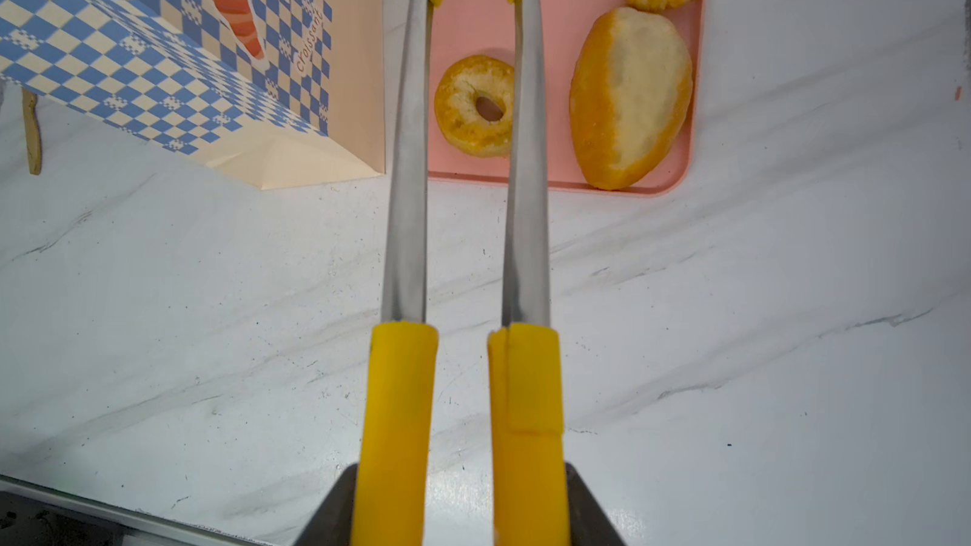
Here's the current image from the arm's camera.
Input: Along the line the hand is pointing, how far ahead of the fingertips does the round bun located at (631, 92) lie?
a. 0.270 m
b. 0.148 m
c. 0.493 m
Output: a.
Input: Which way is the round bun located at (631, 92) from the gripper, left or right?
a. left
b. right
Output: b.
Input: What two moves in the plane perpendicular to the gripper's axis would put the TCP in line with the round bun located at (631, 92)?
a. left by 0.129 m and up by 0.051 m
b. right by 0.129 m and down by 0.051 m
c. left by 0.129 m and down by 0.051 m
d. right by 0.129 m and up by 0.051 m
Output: d.
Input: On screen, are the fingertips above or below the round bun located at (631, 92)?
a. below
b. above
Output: a.
